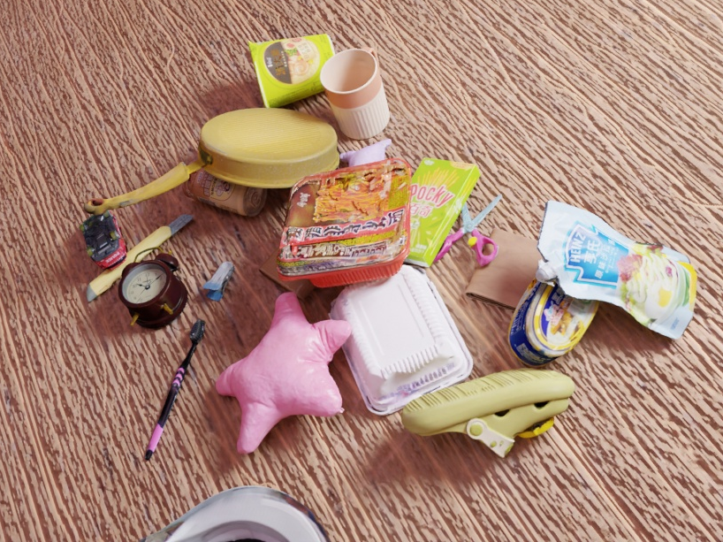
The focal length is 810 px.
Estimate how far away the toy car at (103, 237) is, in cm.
116.6
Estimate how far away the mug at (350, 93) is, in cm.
117.4
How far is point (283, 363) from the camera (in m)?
0.919
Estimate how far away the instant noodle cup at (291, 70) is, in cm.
123.5
